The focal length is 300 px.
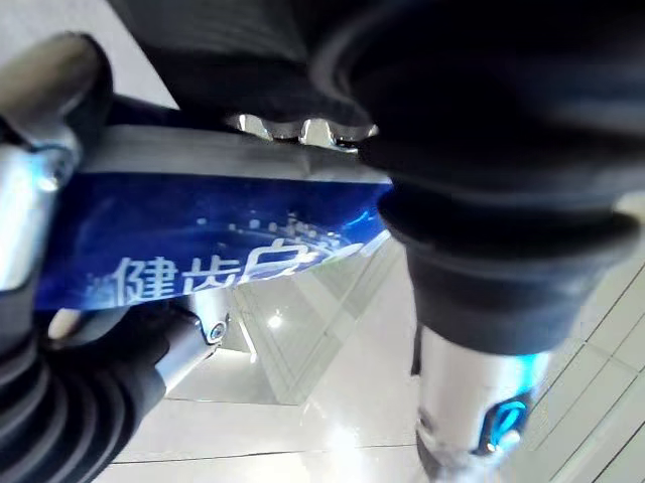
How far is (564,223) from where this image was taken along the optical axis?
0.111 meters

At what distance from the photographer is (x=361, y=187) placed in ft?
0.420

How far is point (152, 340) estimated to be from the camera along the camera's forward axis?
9.89 inches

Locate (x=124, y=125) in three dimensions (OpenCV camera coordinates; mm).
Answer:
(-59, -36, 88)

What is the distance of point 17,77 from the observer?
0.064 meters

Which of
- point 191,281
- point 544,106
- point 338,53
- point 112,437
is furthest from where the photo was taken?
point 112,437

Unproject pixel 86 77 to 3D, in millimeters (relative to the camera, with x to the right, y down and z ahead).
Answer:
(-57, -41, 71)

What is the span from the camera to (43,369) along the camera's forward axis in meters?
0.152

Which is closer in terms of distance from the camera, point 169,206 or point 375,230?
point 169,206

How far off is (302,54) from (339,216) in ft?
0.237

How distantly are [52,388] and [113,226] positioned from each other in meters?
0.134

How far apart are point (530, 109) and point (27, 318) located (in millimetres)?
175

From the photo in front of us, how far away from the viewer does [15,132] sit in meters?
0.061

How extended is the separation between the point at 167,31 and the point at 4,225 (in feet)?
0.178

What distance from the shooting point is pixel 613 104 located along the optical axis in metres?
0.081

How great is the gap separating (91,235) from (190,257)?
0.094 feet

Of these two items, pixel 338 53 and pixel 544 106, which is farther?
pixel 544 106

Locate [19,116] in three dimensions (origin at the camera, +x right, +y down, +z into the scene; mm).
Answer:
(-64, -28, 61)

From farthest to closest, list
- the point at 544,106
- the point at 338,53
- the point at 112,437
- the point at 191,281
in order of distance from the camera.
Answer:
the point at 112,437
the point at 191,281
the point at 544,106
the point at 338,53

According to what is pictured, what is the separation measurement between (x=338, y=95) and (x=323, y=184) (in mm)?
50

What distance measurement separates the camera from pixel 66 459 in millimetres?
165

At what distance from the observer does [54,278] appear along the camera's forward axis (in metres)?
0.090

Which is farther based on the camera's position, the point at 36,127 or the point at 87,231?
the point at 87,231
